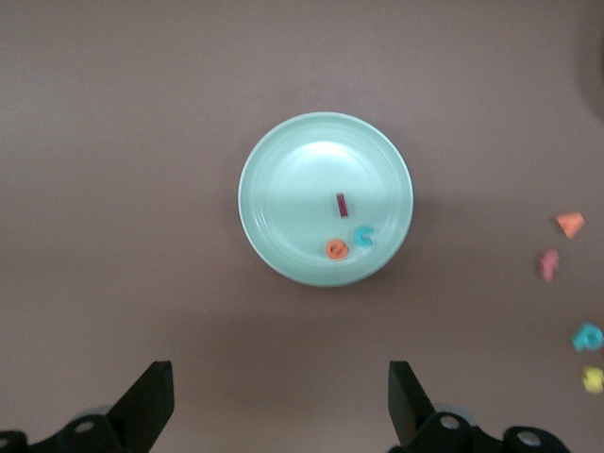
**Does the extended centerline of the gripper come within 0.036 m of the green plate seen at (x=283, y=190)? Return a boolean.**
False

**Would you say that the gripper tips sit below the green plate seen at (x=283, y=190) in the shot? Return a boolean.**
True

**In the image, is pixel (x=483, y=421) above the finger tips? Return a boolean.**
False

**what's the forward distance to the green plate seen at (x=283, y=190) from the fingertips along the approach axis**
~10.9 in

